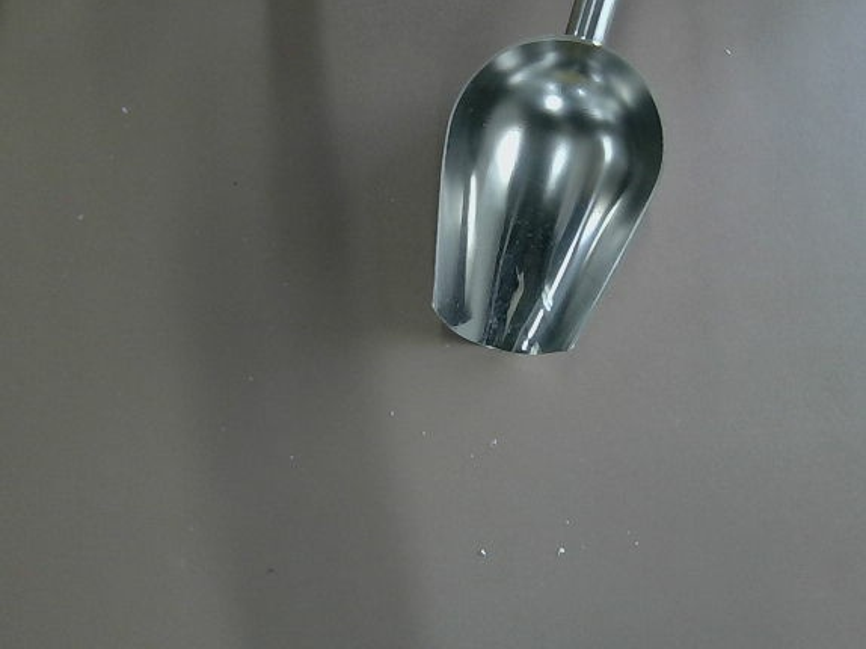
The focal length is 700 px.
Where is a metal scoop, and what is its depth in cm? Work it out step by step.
Location: (554, 147)
Edge pixels: (450, 124), (662, 148)
Apparent span = √((662 - 450)² + (148 - 124)²) = 213 px
True span ≈ 9.6 cm
Depth = focal length × true span / apparent span = 700 × 9.6 / 213 = 31.5 cm
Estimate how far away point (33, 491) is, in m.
0.346
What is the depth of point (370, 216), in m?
0.349
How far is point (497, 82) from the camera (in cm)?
31.0
